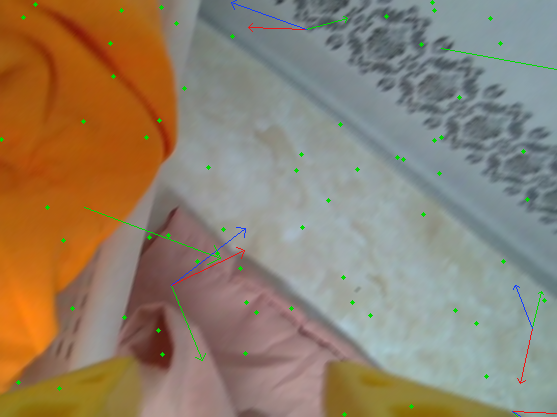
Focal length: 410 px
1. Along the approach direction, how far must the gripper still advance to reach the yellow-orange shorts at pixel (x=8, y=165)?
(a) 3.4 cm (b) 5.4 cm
b
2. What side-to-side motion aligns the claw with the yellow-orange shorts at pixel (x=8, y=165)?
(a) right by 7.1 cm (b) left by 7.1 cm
b
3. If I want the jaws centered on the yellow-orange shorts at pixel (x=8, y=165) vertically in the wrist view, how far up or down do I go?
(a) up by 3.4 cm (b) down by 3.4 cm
a
